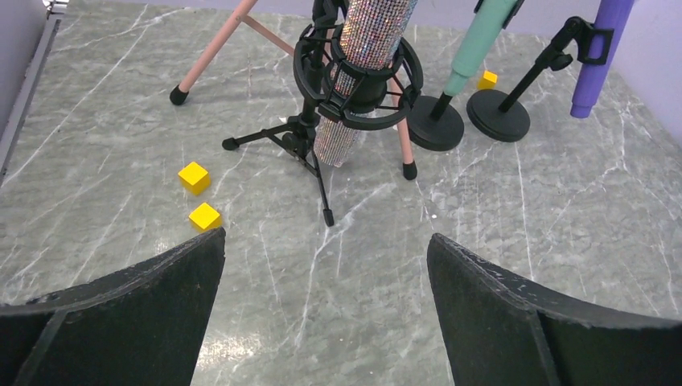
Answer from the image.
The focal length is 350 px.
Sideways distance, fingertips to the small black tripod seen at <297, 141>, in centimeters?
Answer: left: 4.8 centimetres
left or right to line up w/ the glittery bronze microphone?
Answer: right
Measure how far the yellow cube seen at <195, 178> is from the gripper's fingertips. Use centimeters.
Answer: approximately 31.0 centimetres
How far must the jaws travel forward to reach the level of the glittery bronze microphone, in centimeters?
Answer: approximately 14.2 centimetres
